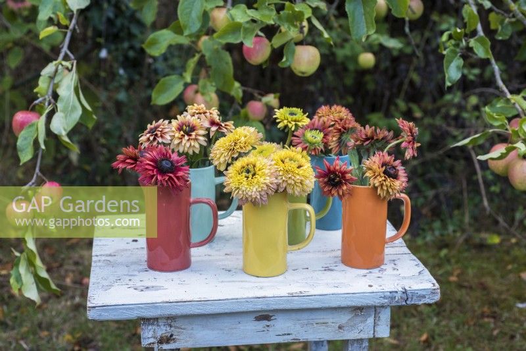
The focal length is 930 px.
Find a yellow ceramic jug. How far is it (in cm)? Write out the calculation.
Location: (270, 235)
Edge pixels: (254, 274), (286, 193)
Apparent size = sqrt((286 - 254)**2 + (274 - 193)**2) = 87 px
Real size ~ 15.2 cm
Depth = focal length * real size / apparent size = 930 * 15.2 / 87 = 162.5 cm
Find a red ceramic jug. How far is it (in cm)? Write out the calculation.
Location: (173, 229)
Edge pixels: (164, 271), (189, 185)
Apparent size = sqrt((189 - 164)**2 + (271 - 185)**2) = 90 px
Real size ~ 15.9 cm
Depth = focal length * real size / apparent size = 930 * 15.9 / 90 = 164.3 cm
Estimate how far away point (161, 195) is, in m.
1.61
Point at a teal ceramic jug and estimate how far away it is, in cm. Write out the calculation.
Location: (202, 211)
Edge pixels: (202, 239), (208, 166)
Apparent size = sqrt((208 - 202)**2 + (239 - 166)**2) = 73 px
Real size ~ 13.9 cm
Depth = focal length * real size / apparent size = 930 * 13.9 / 73 = 177.1 cm
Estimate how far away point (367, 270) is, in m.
1.68
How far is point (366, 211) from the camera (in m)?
1.64
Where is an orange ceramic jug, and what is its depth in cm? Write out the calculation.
Location: (367, 228)
Edge pixels: (358, 267), (375, 189)
Apparent size = sqrt((375 - 358)**2 + (267 - 189)**2) = 80 px
Real size ~ 14.4 cm
Depth = focal length * real size / apparent size = 930 * 14.4 / 80 = 167.4 cm
